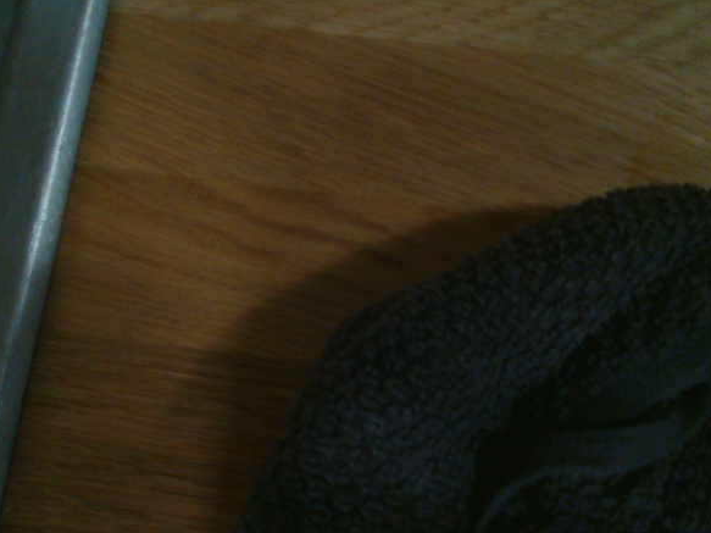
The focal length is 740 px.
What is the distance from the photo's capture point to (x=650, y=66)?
0.216 metres

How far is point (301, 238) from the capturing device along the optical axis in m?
0.210

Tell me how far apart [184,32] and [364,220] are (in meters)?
0.079

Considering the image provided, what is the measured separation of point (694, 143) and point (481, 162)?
0.060 metres

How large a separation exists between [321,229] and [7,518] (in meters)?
0.117

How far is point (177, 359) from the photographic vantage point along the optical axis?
0.206 meters

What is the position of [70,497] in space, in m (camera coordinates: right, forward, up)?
(-0.078, 0.202, -0.063)

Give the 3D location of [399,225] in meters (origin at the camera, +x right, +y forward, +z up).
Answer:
(0.012, 0.210, 0.012)

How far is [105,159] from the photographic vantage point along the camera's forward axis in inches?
8.52

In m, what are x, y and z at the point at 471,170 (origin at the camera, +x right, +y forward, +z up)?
(0.033, 0.212, 0.028)

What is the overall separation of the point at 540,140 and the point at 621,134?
0.074 ft

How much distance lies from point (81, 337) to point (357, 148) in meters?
0.095

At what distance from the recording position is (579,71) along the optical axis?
0.216 metres

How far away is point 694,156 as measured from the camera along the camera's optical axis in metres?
0.211

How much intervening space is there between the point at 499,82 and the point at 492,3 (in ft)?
0.081

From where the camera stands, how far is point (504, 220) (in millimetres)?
209

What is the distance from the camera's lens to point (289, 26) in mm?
221

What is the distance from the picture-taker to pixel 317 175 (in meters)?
0.213
